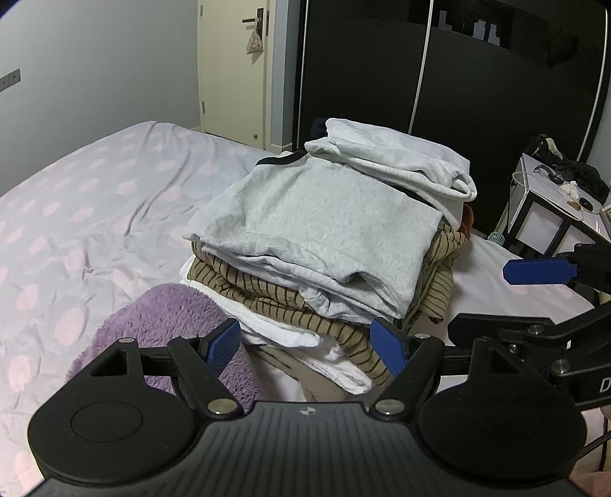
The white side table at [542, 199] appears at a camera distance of 54.8 centimeters.
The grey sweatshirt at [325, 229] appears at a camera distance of 32.6 centimeters.
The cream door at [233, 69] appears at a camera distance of 151.5 centimeters.
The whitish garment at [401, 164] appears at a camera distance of 41.8 centimeters.
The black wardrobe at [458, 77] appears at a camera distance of 104.0 centimeters.
